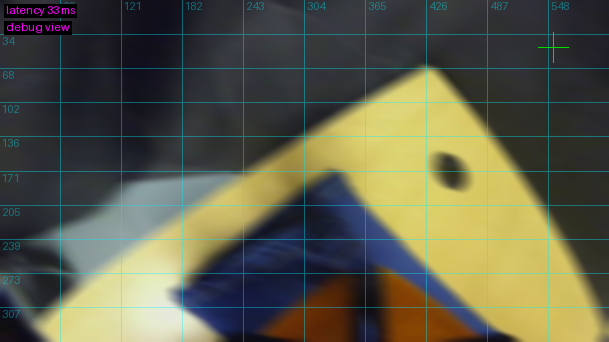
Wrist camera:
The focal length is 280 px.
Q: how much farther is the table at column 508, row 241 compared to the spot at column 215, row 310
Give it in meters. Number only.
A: 0.138
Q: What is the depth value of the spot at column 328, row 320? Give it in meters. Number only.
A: 0.093
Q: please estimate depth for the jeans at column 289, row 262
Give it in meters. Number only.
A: 0.238
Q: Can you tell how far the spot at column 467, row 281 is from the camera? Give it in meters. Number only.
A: 0.294
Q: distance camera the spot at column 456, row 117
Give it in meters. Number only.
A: 0.375
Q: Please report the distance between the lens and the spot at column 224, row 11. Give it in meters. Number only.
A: 0.415
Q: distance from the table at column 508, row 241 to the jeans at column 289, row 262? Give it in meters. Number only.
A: 0.351
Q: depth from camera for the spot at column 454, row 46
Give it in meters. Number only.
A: 0.303
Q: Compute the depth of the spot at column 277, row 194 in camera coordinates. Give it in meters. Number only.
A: 0.269
